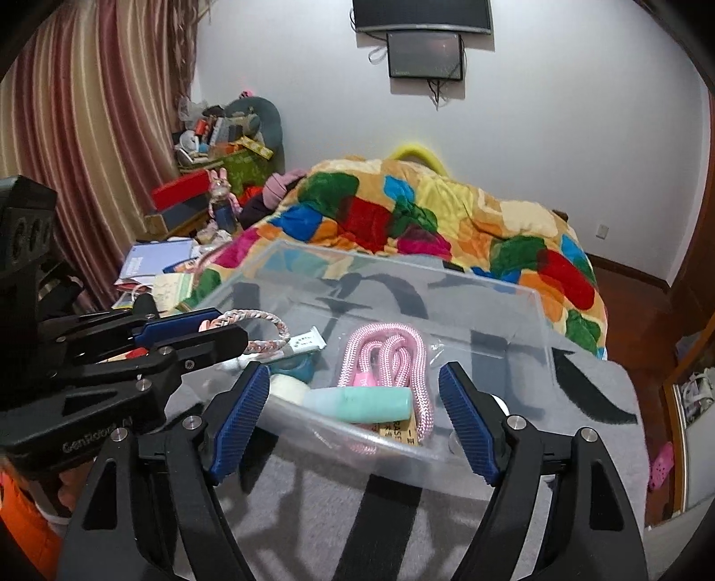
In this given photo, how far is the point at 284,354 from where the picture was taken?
213 millimetres

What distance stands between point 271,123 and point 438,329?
1.765 m

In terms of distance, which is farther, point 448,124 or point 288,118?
point 288,118

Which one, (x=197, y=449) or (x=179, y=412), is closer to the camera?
(x=197, y=449)

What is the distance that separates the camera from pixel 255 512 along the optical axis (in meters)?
0.136

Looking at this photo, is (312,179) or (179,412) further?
(312,179)

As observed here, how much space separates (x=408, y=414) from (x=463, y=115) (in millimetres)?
1614

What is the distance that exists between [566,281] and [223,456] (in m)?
0.641

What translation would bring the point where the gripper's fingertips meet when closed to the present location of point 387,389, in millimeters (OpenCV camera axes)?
(21, 19, 29)

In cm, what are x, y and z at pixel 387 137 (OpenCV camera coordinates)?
(21.6, -95.0, 143.8)

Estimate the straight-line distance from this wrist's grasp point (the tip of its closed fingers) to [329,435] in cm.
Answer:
3.9

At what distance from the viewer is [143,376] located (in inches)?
3.19

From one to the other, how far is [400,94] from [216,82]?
1.362 meters

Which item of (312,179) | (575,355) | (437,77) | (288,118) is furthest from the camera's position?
(288,118)

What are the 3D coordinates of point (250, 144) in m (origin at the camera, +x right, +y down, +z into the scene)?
(-0.624, -0.949, 1.448)

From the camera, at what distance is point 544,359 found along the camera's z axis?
14.6 centimetres

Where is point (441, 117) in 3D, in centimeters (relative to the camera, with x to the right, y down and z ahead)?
(50.7, -100.5, 125.0)

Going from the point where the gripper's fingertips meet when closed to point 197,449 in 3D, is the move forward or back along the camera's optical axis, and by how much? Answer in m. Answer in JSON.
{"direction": "back", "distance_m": 0.069}

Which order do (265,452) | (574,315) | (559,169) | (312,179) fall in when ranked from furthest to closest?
(559,169) → (312,179) → (574,315) → (265,452)

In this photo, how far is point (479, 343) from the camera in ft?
0.827

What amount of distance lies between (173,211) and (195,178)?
172 millimetres

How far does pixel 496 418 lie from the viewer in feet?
0.232

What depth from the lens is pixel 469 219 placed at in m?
0.699

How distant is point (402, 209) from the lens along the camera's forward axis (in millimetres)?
701

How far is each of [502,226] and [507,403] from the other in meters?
0.595

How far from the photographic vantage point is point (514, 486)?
44 mm

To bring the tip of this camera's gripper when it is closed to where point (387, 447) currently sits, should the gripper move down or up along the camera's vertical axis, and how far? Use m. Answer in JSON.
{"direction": "down", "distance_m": 0.033}
